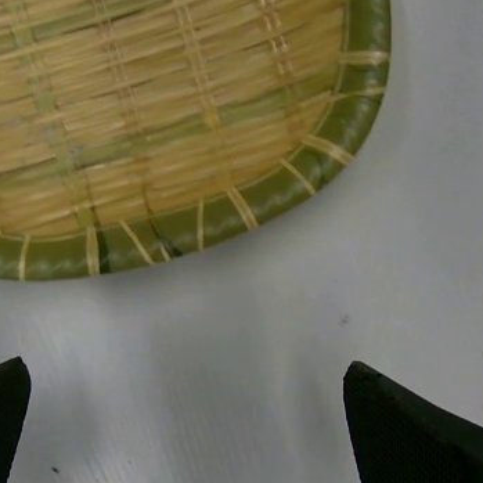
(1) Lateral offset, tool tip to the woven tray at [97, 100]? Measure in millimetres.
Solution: It comes to 31 mm to the left.
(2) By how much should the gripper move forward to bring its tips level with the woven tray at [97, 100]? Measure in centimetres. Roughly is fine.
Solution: Roughly 9 cm ahead of the tips.
